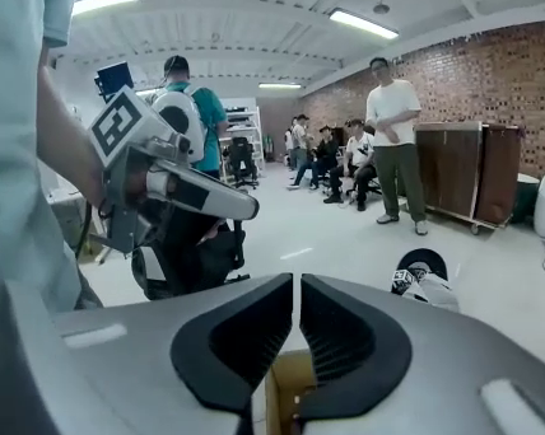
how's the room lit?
Brightly, by ceiling strip lights
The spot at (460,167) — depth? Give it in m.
Approx. 1.24m.
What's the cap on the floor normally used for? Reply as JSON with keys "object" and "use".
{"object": "cap", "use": "worn on the head to shade the eyes from the sun"}
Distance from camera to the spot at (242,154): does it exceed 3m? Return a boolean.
True
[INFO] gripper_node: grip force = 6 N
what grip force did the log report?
6 N
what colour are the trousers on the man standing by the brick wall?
His trousers are dark olive green.
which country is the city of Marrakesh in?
Marrakesh is in Morocco.
